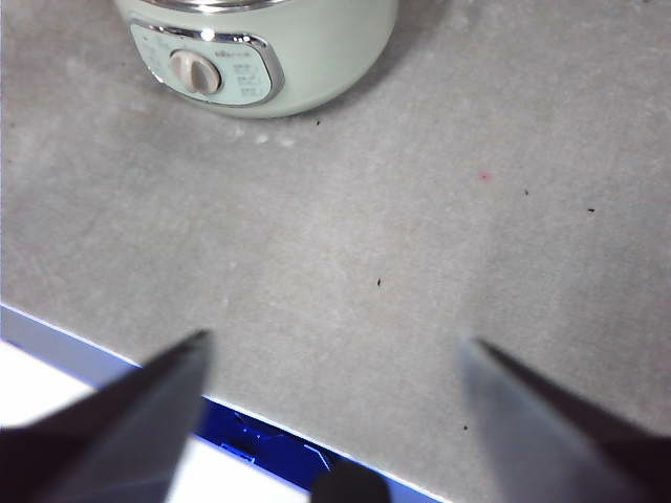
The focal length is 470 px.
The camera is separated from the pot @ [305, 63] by 37.0 centimeters.
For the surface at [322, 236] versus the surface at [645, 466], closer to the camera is the surface at [645, 466].
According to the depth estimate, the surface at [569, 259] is 38.0 centimeters from the camera.
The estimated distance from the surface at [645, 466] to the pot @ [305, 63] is 35.9 centimeters.
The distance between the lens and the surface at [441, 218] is 39.9 centimeters.
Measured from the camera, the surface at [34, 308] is 39.2 centimeters away.
